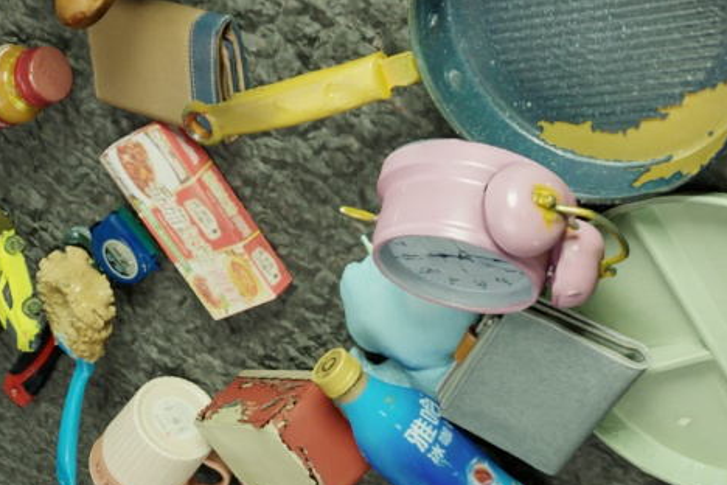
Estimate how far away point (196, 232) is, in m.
1.036
